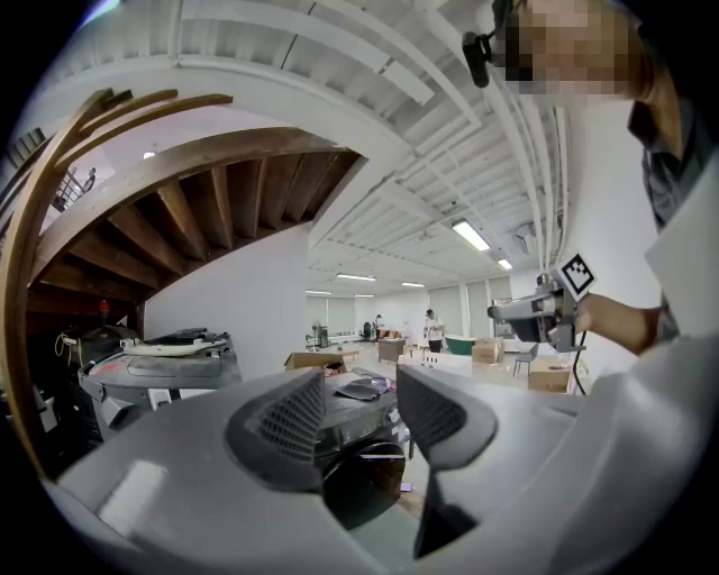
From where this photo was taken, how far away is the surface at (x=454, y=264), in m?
4.151 m from the camera.
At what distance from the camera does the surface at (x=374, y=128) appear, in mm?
Maybe 805 mm.
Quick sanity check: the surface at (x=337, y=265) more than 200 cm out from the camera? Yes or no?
yes
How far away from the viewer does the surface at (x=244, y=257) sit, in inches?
The depth is 61.9 in.
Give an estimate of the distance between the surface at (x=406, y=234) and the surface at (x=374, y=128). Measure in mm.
Somewhere around 1984 mm.
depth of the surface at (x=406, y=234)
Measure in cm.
Around 267.4 cm.
